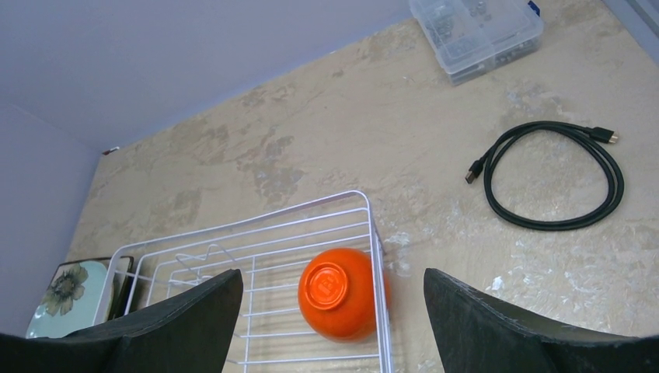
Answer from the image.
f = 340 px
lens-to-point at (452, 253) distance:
404 mm
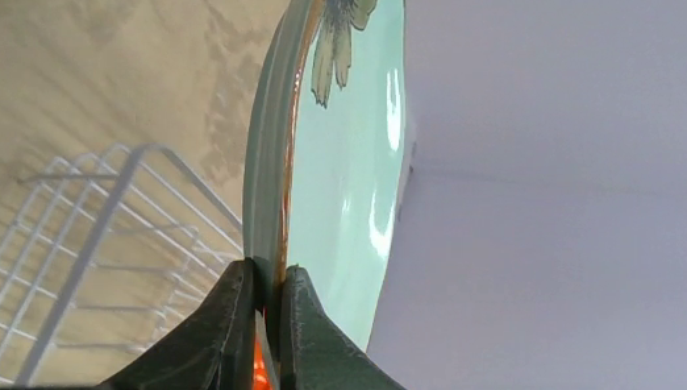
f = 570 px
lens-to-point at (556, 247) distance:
1046 mm
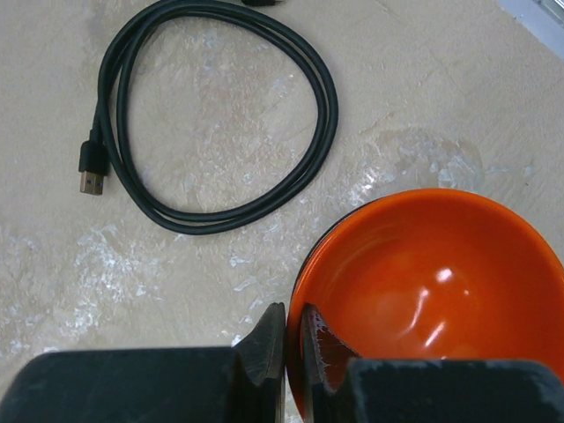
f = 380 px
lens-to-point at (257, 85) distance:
229 mm
